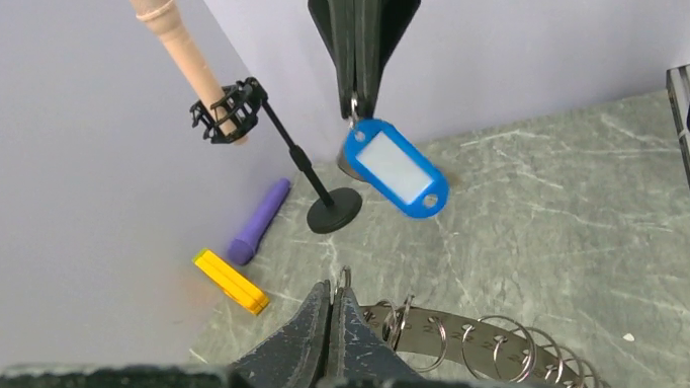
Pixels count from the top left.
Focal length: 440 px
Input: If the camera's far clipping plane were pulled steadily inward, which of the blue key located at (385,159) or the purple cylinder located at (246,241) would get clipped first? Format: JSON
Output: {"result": "the purple cylinder"}
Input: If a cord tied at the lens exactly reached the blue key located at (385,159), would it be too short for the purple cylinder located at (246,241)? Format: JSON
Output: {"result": "yes"}
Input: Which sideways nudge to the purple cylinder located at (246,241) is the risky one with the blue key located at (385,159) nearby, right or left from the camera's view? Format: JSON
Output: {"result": "right"}
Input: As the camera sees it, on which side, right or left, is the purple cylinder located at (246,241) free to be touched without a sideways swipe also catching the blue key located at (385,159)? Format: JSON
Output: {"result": "left"}
